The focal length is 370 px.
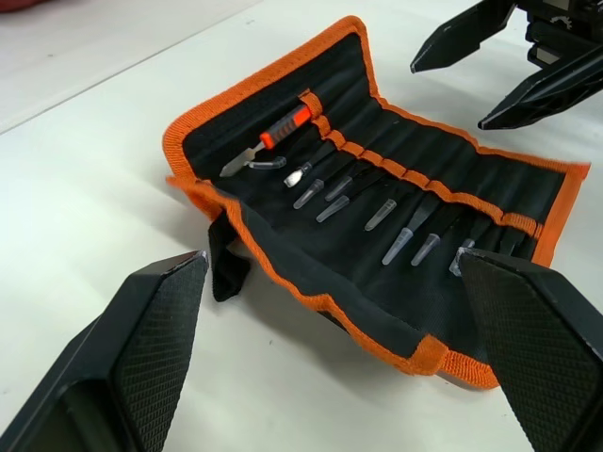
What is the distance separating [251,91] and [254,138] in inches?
1.07

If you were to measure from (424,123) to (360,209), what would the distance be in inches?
3.82

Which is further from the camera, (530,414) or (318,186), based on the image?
(318,186)

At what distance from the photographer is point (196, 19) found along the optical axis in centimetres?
38.9

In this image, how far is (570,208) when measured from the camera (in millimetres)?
217

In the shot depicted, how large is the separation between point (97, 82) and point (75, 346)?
0.313m

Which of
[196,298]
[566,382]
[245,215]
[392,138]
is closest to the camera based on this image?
[566,382]

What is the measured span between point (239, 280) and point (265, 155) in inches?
3.42

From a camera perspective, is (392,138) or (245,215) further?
(392,138)

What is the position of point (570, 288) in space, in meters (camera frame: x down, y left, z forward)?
(0.012, -0.052, 0.070)

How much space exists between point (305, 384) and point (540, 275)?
0.112 meters

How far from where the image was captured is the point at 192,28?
0.374m

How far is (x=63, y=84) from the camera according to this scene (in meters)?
0.304

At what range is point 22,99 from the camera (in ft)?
0.950

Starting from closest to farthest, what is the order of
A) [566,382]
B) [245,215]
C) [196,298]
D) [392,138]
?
1. [566,382]
2. [196,298]
3. [245,215]
4. [392,138]

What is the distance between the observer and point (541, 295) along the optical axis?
6.9 centimetres

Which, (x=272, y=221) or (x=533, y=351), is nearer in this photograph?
(x=533, y=351)

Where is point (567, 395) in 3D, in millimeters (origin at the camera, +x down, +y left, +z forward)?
(29, -45, 62)

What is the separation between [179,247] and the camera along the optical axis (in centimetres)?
20.0

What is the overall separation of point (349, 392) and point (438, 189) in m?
0.130

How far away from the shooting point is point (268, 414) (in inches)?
5.87

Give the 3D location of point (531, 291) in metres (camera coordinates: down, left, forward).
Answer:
(0.013, -0.045, 0.071)

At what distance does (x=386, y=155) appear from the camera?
0.243 meters
